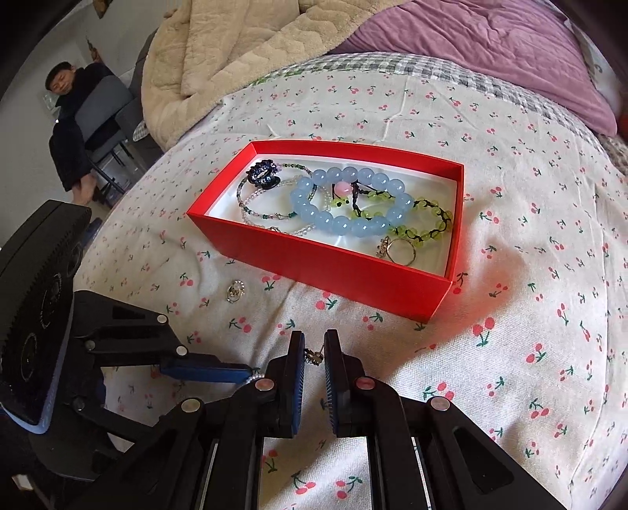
**Distance between the red box at (x=393, y=283) and pixel (x=147, y=177) please
No need to be exact. Reply in plain English.**
Around 506 millimetres.

**Tell me how far into the scene the red box at (x=393, y=283) sits, measured from the camera. No need to be exact. Reply in plain English.**
114 millimetres or so.

**How far off is pixel (x=466, y=292) from whoever took this picture? No need to be exact. Reply in plain English.**
About 134 millimetres.

**Q: distance between pixel (x=293, y=165) and the small earring at (x=314, y=356)? No need to be exact. Reply in plain English.**
I'd say 145 millimetres.

